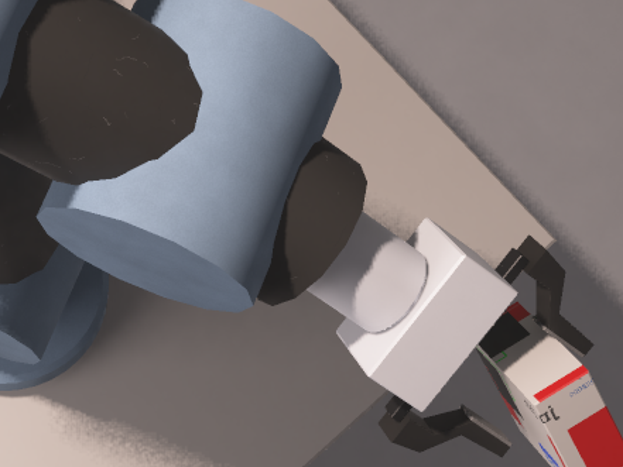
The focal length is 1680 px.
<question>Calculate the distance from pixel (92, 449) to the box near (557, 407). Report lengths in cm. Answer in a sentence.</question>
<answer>It comes to 38.9 cm.</answer>
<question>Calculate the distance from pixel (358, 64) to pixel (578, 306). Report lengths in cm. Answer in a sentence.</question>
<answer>It comes to 72.2 cm.</answer>
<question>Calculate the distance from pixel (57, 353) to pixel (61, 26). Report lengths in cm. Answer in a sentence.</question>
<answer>It comes to 44.4 cm.</answer>
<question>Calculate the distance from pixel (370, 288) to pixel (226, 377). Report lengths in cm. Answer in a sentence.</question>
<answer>It comes to 35.4 cm.</answer>
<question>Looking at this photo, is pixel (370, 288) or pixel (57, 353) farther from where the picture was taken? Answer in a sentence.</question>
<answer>That's pixel (57, 353).</answer>
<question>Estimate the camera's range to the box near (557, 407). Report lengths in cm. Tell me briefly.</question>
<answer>About 79.6 cm.</answer>
